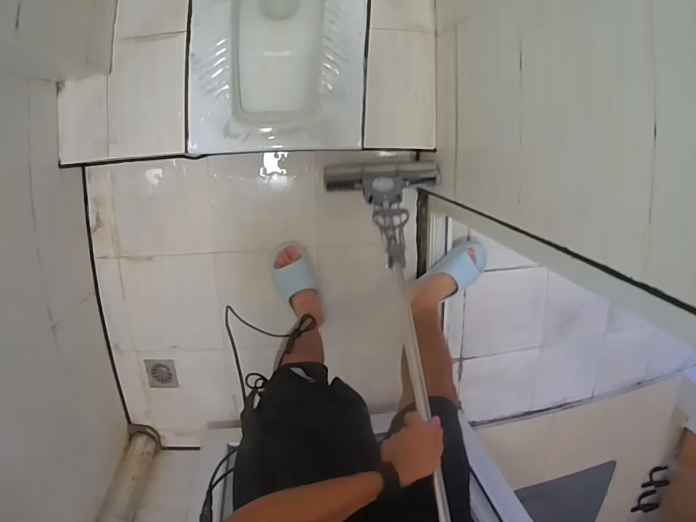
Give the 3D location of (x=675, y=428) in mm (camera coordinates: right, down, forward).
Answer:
(1460, 795, 1535)

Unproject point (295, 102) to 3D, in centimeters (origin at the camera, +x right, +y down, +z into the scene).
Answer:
(-12.9, -37.0, 100.4)

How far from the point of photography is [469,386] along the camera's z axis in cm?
139.1

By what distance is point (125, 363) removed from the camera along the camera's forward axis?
3.988ft

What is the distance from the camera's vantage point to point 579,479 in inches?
62.92

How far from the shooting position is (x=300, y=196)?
3.854 ft

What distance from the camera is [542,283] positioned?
136.0 centimetres

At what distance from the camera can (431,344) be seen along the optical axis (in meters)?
0.922

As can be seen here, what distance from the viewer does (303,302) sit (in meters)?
1.206

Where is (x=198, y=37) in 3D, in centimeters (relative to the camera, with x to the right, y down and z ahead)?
(-35.3, -49.9, 89.1)

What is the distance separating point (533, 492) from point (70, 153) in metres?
2.047

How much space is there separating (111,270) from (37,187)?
14.91 inches

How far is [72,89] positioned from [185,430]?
1027 mm

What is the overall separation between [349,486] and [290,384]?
10.65 inches

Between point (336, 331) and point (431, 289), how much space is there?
0.465 meters

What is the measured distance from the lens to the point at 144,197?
111.4 centimetres

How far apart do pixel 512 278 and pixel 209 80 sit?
3.413ft

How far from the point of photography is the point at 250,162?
1.142 metres
